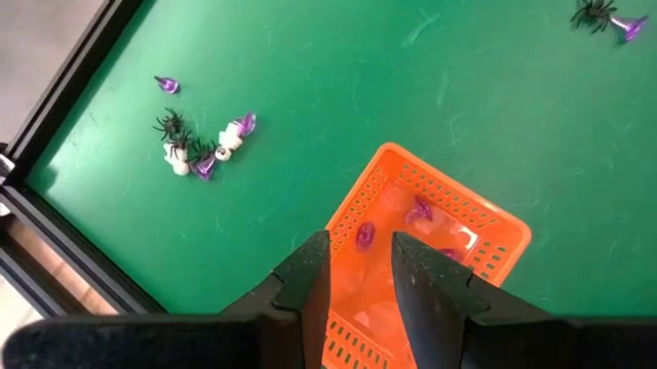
Prompt: Tell me how to nudge the arm so it's aiming right at the small purple trinket at (169, 85).
Response: Left by 0.174 metres and up by 0.039 metres.

Prompt: What distance along the pointing axis separates the jaws from the orange perforated plastic tray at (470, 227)?
Response: About 0.137 metres.

Prompt: Given the gripper's current pointing direction, how far ahead of the fingertips is the small purple trinket at (169, 85)?
Response: About 0.252 metres.

Prompt: what's the side-to-side gap from the fingers to the orange perforated plastic tray
Response: Right by 0.098 metres.

Prompt: tcp to the tiny black plastic spider at (169, 127) along the approach axis, how far
Response: About 0.233 metres.

Prompt: side-to-side offset of the tiny black plastic spider at (169, 127) from fingertips
Response: Left by 0.172 metres.

